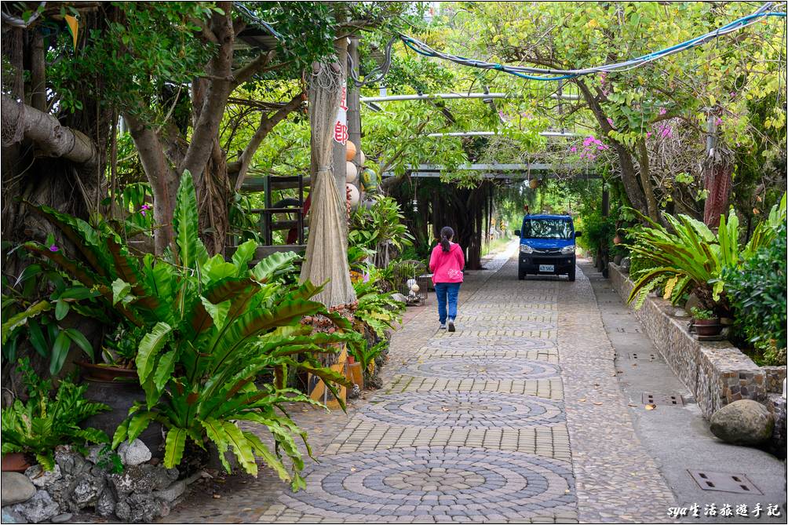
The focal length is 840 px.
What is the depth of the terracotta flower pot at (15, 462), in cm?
501.2
